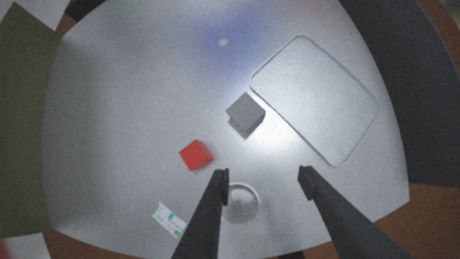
Relative to the gripper, how far over to the left or right is the tray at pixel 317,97, in cm?
The lateral offset of the tray from the gripper fingertips is 16 centimetres to the right.
Is the target, the card, left or right of where the fingers are?
In the photo, the card is found to the left of the gripper.
Where's the cup relative to the claw, left or right?
To grasp the cup, the jaws have to slide left.
Give me the side offset to the coin, measured from the fingertips. In cm, please.
To be in line with the coin, the fingertips should slide 6 centimetres to the left.
If the end effector wanted to touch the spot at pixel 181,183, how should it shift along each of its own axes, in cm?
To bring the fingertips to the spot at pixel 181,183, the gripper must move 15 centimetres to the left, 18 centimetres down and 24 centimetres forward.
Whether the cube seen at 195,155 is to the gripper's right.
no
In which lateral direction, left or right, does the spot at pixel 184,91 sit relative to the gripper?
Relative to my fingers, the spot at pixel 184,91 is on my left.
